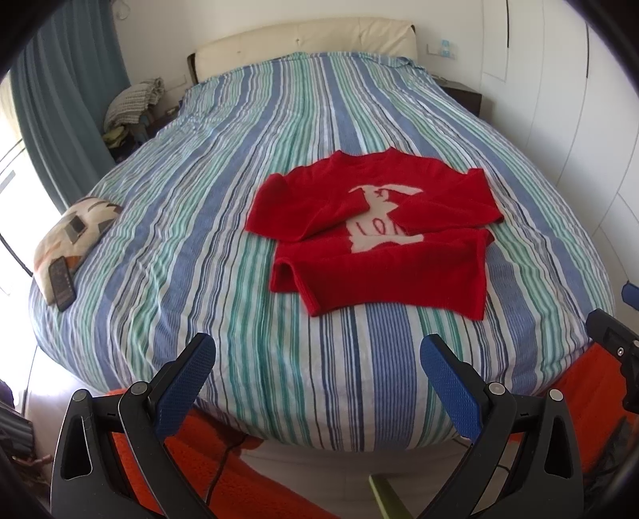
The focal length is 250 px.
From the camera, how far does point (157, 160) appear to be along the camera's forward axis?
0.80 meters

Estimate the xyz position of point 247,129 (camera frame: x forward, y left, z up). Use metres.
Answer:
(0.803, 0.258, 0.510)

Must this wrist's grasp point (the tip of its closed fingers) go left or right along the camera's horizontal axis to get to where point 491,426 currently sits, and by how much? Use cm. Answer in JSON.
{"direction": "right", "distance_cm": 5.0}

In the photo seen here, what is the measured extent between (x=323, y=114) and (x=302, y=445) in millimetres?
1009

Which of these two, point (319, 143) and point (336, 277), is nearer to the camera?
point (336, 277)

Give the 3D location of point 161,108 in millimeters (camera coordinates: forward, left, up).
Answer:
(1653, 1474, 1487)

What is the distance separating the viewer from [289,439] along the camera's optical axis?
11.02 inches

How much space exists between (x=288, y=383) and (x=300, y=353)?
4.2 cm

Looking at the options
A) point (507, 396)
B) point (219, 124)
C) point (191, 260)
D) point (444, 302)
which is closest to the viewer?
point (507, 396)

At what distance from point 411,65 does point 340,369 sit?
182.9 centimetres

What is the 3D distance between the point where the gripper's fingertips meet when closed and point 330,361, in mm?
170

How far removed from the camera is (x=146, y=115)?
1.49 meters

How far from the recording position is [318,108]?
90.5 cm

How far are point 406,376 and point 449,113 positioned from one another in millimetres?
954

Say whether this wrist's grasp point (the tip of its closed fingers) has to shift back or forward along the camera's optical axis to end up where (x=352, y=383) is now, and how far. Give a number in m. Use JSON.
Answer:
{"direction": "forward", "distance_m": 0.135}

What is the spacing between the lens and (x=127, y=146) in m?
1.49

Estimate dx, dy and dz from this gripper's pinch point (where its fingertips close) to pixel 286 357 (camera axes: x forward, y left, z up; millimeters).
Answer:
(157, 36, -79)

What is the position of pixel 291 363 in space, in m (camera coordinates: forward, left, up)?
(0.284, 0.030, -0.121)

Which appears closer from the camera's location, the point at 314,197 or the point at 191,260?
the point at 191,260

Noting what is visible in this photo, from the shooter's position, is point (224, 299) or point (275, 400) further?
point (224, 299)

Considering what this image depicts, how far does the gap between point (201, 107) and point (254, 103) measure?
0.51m

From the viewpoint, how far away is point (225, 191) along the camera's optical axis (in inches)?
20.50

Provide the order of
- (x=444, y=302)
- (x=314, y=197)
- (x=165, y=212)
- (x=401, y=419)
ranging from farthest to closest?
(x=165, y=212)
(x=314, y=197)
(x=444, y=302)
(x=401, y=419)

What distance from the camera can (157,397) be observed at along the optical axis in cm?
6.2

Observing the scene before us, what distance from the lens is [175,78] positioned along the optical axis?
4.735ft

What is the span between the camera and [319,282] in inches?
13.06

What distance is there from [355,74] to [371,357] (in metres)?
1.48
